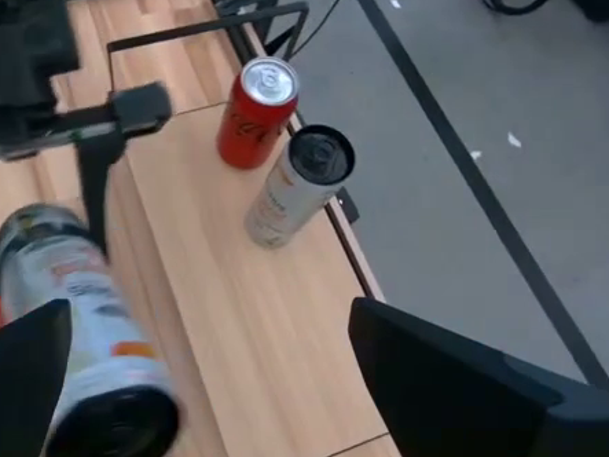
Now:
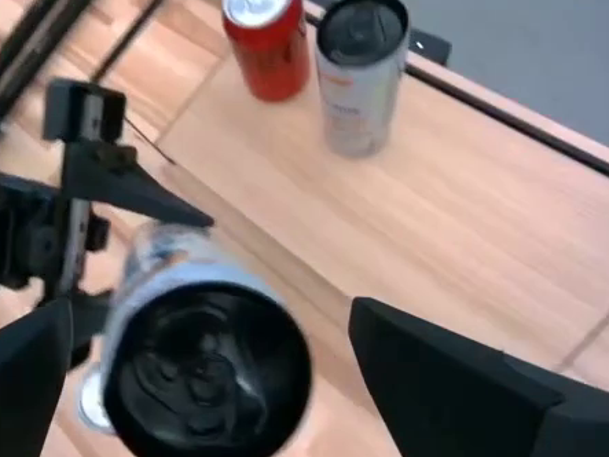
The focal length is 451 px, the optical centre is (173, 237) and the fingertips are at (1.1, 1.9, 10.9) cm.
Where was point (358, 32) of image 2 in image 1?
[318, 154]
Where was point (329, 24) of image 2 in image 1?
[304, 135]
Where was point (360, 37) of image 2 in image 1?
[318, 159]
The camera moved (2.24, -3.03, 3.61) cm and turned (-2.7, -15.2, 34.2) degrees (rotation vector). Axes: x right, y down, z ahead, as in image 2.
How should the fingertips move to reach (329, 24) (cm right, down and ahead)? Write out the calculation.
Same point in image 1: (304, 135)
Lens distortion: small, but the point shifts too little to triangulate reliably
Estimated depth ≈ 29.1 cm
Right of the camera ≈ 10.1 cm
Down from the camera ≈ -13.9 cm
From the fingertips = (right, down, depth) - fingertips = (10.1, -13.9, 29.1) - (1.1, 1.9, 10.9) = (9.0, -15.8, 18.2) cm
Is that point where the fingertips would close? no
